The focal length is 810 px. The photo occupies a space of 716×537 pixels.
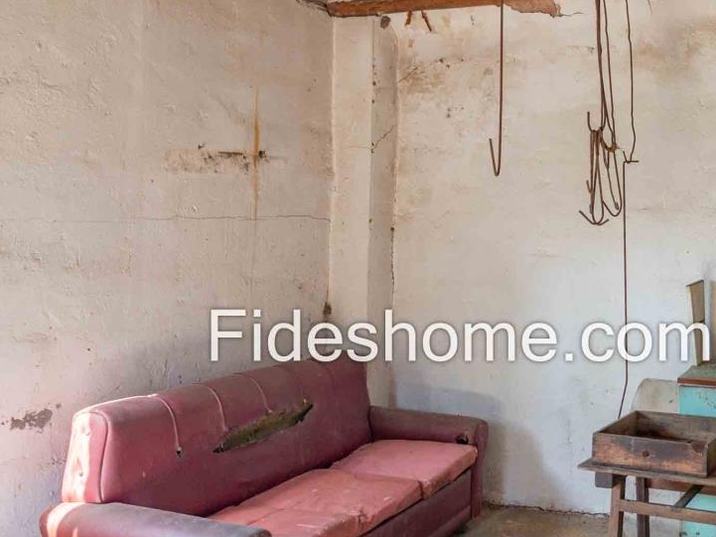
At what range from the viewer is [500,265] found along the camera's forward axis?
4887 mm

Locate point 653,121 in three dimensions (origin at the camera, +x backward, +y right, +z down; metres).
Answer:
(-4.45, 1.68, -0.84)

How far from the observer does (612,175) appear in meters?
4.54

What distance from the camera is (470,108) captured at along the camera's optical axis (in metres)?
5.03

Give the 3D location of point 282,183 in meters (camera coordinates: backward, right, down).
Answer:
(-4.83, -0.41, -0.48)

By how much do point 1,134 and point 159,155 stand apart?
0.78 meters

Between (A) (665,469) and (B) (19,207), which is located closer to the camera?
(A) (665,469)

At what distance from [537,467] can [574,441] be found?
0.97ft

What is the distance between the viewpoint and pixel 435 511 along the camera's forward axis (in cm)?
401

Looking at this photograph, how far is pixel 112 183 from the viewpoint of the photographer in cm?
384

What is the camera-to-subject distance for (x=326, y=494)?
11.9 ft

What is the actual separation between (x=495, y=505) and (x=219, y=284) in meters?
2.13

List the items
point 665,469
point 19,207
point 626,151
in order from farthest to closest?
point 626,151 > point 19,207 > point 665,469

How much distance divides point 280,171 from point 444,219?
104cm

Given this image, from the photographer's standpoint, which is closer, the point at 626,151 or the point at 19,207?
the point at 19,207

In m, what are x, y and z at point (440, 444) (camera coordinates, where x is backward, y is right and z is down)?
(-4.41, 0.46, 0.98)

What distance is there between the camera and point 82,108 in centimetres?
371

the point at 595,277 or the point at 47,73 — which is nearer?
the point at 47,73

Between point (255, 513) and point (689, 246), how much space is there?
107 inches

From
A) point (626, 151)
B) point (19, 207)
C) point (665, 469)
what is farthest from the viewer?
point (626, 151)

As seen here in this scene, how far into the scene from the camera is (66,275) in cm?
363

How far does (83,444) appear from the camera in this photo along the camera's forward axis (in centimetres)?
327

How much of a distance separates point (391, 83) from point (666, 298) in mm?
2205
